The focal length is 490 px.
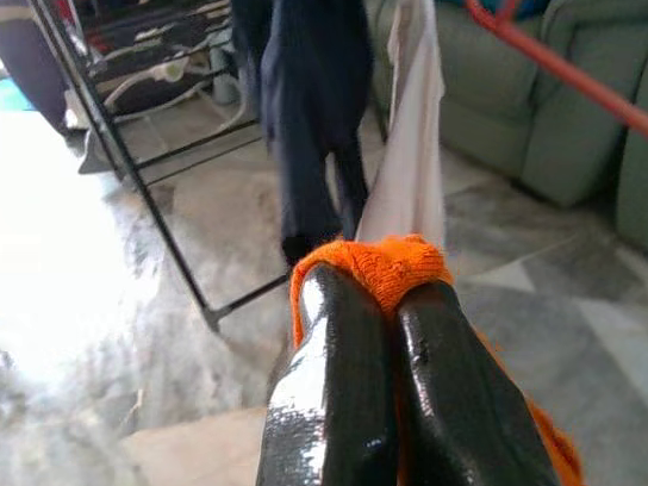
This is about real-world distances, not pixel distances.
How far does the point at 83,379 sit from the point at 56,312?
23.3cm

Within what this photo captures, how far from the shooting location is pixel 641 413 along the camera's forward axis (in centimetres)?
81.1

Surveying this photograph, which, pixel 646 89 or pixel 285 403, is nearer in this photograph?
pixel 285 403

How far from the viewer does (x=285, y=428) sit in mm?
60

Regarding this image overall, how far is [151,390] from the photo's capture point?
964 mm

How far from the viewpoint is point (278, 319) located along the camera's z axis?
1054mm

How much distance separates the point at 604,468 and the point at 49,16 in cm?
116.9

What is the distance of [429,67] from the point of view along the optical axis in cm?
50.6

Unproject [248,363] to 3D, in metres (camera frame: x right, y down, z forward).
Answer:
(-0.153, 0.246, 0.981)

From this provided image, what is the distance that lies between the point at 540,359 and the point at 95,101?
3.046 ft

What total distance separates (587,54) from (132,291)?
1.12 meters

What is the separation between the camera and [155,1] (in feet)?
3.96

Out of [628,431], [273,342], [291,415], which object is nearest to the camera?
[291,415]

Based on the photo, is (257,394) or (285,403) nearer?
(285,403)

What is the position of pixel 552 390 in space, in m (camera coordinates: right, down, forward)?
(0.417, 0.269, 0.855)

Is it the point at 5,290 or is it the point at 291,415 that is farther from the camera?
the point at 5,290

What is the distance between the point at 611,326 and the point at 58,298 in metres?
1.24

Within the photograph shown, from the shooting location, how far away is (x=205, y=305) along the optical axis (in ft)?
3.34

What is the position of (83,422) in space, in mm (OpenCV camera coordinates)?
(-457, 342, 929)

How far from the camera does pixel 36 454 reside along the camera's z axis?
89.1 cm

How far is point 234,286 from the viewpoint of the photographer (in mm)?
1146

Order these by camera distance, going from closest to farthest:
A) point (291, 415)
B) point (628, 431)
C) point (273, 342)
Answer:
point (291, 415) < point (628, 431) < point (273, 342)

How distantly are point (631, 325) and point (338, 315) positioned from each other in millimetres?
1063
